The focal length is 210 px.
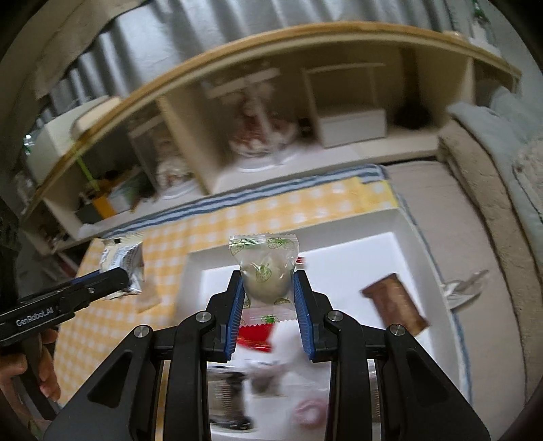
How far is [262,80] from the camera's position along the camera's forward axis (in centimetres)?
34.7

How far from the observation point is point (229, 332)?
0.239 ft

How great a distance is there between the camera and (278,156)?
17.82 inches

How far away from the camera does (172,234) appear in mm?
396

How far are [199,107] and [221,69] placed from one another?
11.7cm

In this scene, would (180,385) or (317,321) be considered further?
(317,321)

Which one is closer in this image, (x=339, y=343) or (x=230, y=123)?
(x=339, y=343)

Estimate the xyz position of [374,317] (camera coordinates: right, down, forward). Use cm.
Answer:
(12.7, 11.2, 20.5)

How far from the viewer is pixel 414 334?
166 millimetres

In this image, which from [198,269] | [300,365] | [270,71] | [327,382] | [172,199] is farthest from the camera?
[172,199]

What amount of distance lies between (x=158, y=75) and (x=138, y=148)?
29.4 cm

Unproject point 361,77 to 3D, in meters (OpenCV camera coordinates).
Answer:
(0.227, -0.350, 0.379)

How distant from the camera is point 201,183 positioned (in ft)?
1.415

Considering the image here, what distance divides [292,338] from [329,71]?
530mm

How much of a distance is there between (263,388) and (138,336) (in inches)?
7.56

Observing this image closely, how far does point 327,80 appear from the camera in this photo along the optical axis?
40.2 centimetres

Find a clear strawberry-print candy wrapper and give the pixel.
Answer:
(266, 267)

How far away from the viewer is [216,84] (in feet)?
1.161
